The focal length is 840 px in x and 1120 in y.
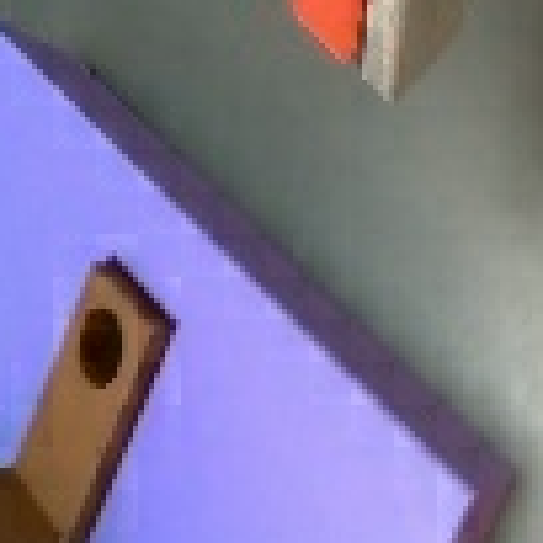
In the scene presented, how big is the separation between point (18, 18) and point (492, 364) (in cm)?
25.1

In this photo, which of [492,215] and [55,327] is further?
[55,327]

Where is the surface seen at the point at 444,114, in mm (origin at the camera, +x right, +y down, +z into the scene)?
(60, -41, 286)

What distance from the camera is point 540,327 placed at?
267mm

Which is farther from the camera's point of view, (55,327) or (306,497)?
(55,327)

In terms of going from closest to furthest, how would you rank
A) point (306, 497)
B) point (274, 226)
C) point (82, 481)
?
point (306, 497) < point (82, 481) < point (274, 226)

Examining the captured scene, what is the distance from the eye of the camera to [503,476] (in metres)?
0.256

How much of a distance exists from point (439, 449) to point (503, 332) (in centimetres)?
5.2

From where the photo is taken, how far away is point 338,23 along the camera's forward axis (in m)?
0.154

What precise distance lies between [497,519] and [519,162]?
86 millimetres

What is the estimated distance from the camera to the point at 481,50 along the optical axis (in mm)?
280

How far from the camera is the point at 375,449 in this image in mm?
236

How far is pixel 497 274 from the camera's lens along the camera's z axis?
0.275 metres

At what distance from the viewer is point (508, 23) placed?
27.6cm

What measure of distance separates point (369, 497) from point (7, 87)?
7.04 inches

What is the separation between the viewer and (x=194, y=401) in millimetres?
266

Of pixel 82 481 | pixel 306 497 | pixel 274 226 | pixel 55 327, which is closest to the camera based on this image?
pixel 306 497

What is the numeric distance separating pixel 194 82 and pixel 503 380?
0.151 meters

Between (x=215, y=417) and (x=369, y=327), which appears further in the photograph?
(x=369, y=327)

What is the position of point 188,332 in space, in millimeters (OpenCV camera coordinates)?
(-26, 14, 268)

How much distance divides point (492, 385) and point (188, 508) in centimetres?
10.1

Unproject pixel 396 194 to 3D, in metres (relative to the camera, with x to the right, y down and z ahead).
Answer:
(0.044, -0.021, 0.293)

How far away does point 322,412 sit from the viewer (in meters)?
0.244
